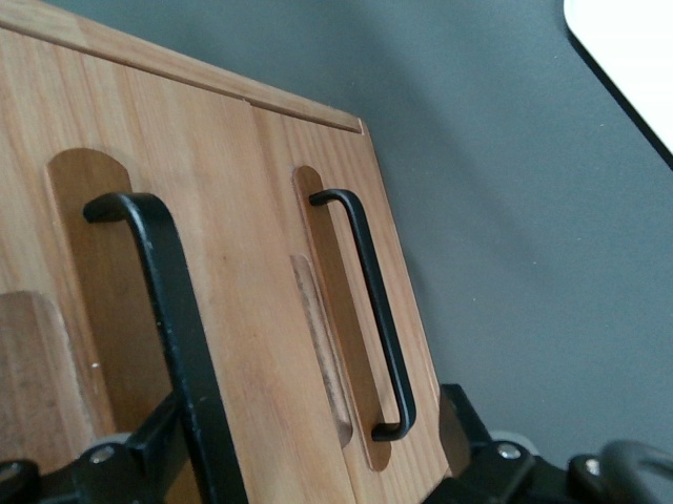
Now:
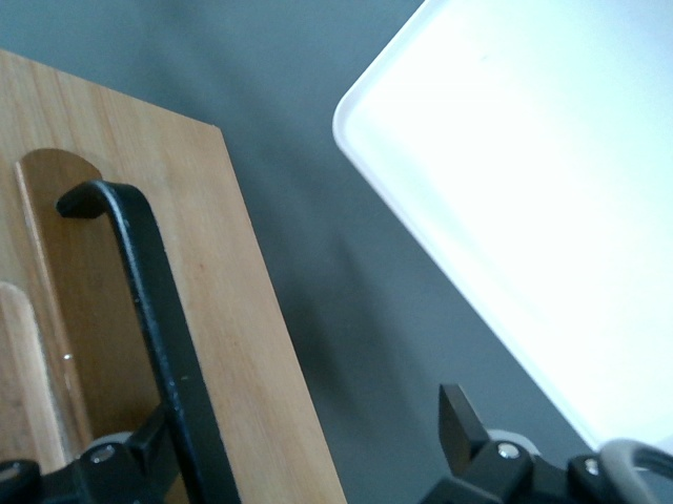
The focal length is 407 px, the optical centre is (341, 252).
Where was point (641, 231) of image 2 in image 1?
out of view
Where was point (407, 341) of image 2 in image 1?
[623, 284]
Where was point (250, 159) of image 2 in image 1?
[423, 42]
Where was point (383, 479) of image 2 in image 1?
[554, 437]
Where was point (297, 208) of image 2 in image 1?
[484, 108]
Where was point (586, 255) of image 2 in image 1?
out of view
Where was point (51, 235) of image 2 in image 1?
moved
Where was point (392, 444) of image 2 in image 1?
[576, 401]
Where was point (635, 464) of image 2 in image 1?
on the gripper
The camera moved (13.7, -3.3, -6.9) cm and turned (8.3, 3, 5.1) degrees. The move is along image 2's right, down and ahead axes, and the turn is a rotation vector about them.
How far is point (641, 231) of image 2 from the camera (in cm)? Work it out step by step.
Match in image 1: out of view, so can't triangulate
Depth ≈ 28.5 cm
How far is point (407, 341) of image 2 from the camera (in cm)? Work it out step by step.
Match in image 1: (623, 284)
Lens distortion: small
With the camera's turn undone = (623, 284) rotated by (-8.3, -3, -5.1) degrees = (601, 318)
Shift in x = 601 − 407 = 194 px
Pixels from centre = 601 − 341 = 260 px
Depth = (focal length × move right − pixels from centre × move ahead) ÷ shift = (407 × 13.7 − 260 × (-6.9)) ÷ 194 = (5575.9 − (-1794)) ÷ 194 = 7369.9 ÷ 194 = 38.0 cm
